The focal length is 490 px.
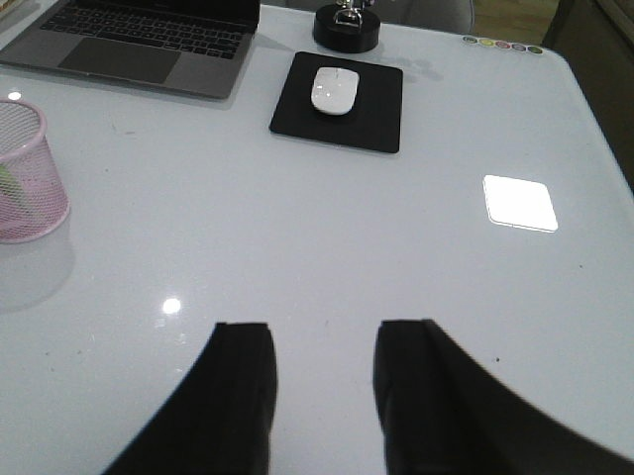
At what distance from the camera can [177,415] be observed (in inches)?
3.13

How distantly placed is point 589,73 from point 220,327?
1567 millimetres

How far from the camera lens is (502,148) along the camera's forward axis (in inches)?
24.92

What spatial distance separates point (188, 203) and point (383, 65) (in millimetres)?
401

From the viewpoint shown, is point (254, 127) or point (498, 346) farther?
point (254, 127)

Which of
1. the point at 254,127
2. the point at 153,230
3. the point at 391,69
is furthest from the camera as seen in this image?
the point at 391,69

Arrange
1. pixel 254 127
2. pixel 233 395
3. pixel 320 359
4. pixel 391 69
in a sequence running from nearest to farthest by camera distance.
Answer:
1. pixel 233 395
2. pixel 320 359
3. pixel 254 127
4. pixel 391 69

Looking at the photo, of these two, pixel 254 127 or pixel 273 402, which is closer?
pixel 273 402

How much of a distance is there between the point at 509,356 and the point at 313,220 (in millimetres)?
225

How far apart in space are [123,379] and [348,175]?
1.044 ft

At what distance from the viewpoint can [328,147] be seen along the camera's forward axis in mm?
597

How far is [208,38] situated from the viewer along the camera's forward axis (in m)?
0.723

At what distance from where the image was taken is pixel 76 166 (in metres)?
0.527

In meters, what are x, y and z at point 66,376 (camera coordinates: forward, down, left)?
(0.375, 0.115, 0.188)

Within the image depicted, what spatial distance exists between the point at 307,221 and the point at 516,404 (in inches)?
17.12

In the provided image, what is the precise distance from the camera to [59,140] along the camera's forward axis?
1.810ft

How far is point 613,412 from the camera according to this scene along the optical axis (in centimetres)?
40.3

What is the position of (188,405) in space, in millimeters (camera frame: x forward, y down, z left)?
(82, 30, 21)

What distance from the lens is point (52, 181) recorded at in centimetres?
44.4

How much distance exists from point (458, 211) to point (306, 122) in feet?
0.721

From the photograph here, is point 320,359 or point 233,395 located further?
point 320,359

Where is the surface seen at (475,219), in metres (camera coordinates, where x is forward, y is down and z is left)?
(0.539, -0.008, -0.179)

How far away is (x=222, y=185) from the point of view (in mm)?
532
